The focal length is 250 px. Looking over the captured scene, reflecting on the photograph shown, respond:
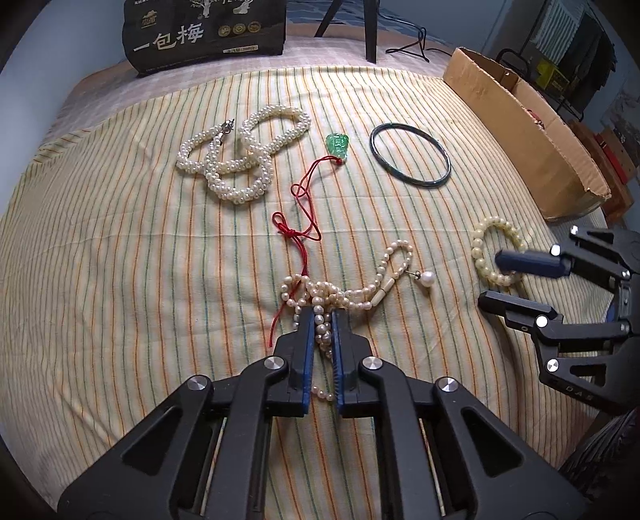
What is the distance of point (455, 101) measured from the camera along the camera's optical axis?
9.32 inches

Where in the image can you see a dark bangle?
(411, 155)

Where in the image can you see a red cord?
(288, 232)

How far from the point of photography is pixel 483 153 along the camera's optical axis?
7.56 inches

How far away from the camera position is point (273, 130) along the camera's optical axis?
17.2cm

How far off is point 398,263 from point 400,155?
0.091m

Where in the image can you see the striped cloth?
(119,248)

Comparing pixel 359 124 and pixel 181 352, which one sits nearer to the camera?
pixel 181 352

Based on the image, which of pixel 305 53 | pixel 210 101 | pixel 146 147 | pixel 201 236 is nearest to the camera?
pixel 201 236

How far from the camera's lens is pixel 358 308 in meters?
0.124

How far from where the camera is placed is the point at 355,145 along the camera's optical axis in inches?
6.77

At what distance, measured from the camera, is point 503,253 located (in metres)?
0.142

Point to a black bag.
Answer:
(206, 34)

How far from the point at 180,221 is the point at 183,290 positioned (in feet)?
0.144

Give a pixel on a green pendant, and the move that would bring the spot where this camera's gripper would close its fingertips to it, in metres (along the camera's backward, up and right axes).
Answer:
(338, 144), offset (-0.037, 0.114, 0.013)

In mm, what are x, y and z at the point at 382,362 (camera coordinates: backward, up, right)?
(-77, -38, 21)

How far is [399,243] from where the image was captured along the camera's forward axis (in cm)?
13.9

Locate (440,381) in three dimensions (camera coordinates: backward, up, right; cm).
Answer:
(-6.5, -4.1, 3.8)

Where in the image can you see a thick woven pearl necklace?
[239,195]

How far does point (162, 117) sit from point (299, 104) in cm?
13.3

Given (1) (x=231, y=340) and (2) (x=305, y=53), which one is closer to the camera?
(1) (x=231, y=340)

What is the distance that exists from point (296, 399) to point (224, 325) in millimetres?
63

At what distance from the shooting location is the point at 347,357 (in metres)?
0.081
